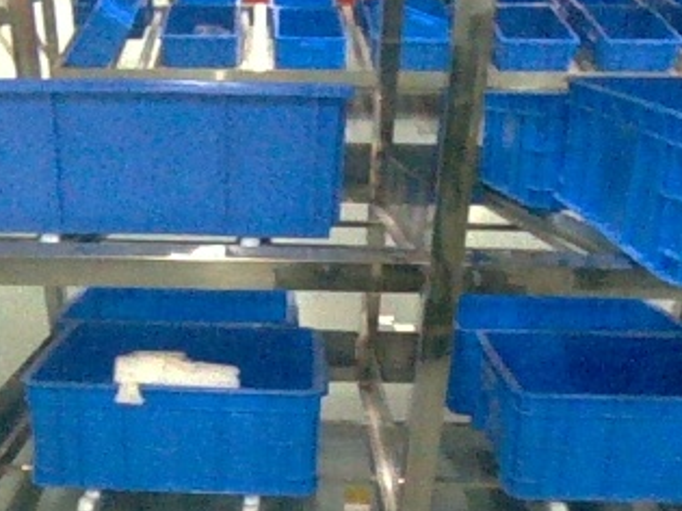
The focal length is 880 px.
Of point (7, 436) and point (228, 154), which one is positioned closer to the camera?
point (228, 154)

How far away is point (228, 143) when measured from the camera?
99.1 centimetres

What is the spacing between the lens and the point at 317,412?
1197 millimetres

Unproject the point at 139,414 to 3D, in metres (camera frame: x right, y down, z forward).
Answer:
(-0.278, 0.219, 1.180)

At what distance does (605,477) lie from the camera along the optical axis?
49.28 inches

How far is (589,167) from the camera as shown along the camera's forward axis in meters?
1.139

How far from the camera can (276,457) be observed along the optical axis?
120.8 cm

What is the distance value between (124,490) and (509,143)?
80.9cm

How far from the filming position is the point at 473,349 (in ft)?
4.939

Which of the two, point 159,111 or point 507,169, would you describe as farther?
point 507,169

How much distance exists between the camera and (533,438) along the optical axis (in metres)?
1.229

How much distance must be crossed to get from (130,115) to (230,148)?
0.375 ft

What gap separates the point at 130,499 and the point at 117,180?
0.545 m

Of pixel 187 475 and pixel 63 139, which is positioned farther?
pixel 187 475

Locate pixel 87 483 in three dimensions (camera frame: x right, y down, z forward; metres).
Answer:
(-0.365, 0.328, 1.213)

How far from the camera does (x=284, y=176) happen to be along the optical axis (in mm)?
1005

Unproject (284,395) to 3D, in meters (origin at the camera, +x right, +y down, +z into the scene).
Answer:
(-0.077, 0.190, 1.177)

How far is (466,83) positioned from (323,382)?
50.2cm

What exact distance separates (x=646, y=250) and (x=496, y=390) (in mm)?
422

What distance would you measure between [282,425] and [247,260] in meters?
0.324

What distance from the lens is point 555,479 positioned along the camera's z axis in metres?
1.250
